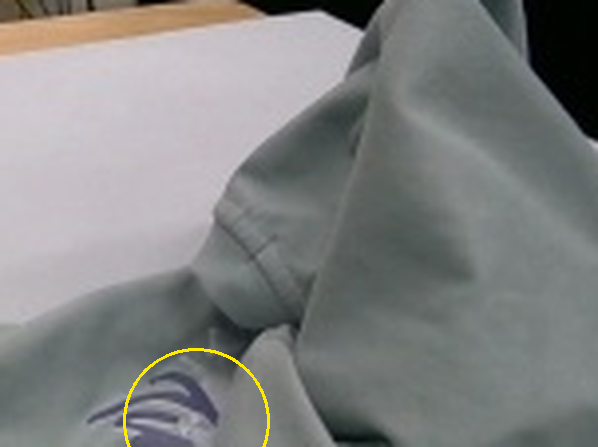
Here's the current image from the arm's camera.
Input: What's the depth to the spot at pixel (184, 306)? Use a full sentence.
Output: From the lens, the spot at pixel (184, 306) is about 281 millimeters away.
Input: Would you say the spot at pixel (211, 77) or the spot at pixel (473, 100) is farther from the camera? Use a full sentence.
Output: Looking at the spot at pixel (211, 77) and the spot at pixel (473, 100), the one further back is the spot at pixel (211, 77).
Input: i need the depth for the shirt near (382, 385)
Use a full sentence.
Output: The estimated depth of the shirt near (382, 385) from the camera is 221 millimeters.
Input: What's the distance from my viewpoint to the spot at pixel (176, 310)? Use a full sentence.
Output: The spot at pixel (176, 310) is at a depth of 280 millimeters.
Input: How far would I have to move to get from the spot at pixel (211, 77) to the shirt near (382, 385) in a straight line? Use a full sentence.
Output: Measured in 3D, the distance from the spot at pixel (211, 77) to the shirt near (382, 385) is 369 millimeters.
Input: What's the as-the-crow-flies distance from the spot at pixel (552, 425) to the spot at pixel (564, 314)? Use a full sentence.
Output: A string stretched from the spot at pixel (552, 425) to the spot at pixel (564, 314) would measure 30 millimeters.
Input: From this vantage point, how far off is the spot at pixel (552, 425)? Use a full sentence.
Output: From the look of it, the spot at pixel (552, 425) is 221 millimeters from the camera.
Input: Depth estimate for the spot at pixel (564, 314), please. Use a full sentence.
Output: Looking through the camera, the spot at pixel (564, 314) is about 233 millimeters away.
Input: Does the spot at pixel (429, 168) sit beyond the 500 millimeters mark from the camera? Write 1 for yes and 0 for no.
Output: 0
